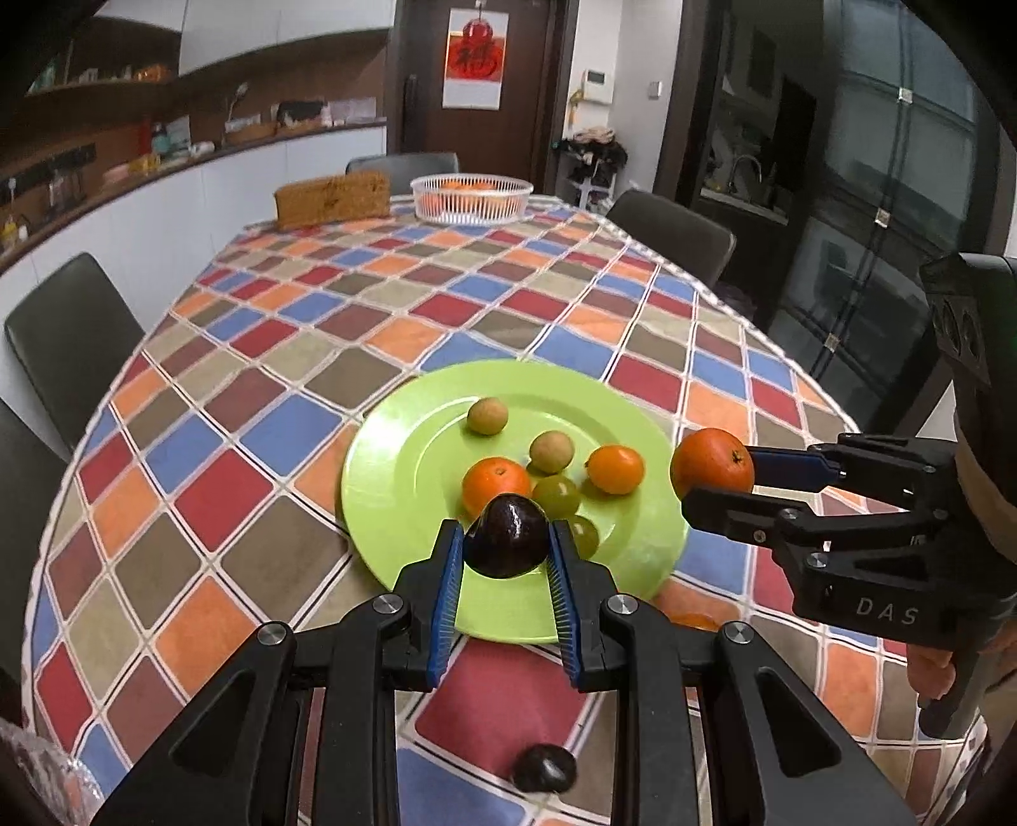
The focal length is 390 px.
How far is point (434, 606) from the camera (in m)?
0.084
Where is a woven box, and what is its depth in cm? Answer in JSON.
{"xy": [332, 199], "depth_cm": 65.3}
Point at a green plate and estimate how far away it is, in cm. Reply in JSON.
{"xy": [395, 471], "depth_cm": 23.5}
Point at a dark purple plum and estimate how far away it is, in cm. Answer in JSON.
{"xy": [507, 537], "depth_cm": 10.9}
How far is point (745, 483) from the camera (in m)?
0.137
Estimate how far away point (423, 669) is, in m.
0.068
